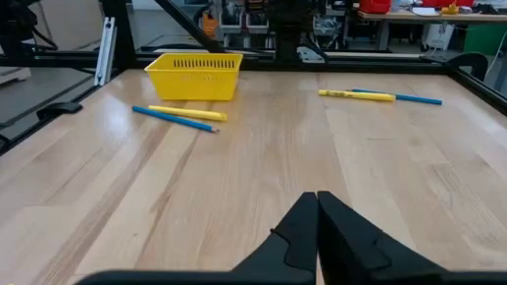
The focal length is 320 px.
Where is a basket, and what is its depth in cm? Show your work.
Position in the image: (191, 76)
Opposite edges: (150, 76), (237, 76)
Size in the image = 237 - 150 = 87 px
Physical size ≈ 14.3 cm
Depth = focal length * physical size / size in the image = 320 * 14.3 / 87 = 52.6 cm
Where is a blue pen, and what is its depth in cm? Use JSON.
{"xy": [143, 110], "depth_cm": 49.8}
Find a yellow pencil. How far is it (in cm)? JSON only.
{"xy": [202, 114], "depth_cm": 48.4}
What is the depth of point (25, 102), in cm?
259.7
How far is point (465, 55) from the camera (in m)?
0.69
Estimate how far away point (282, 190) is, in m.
0.34
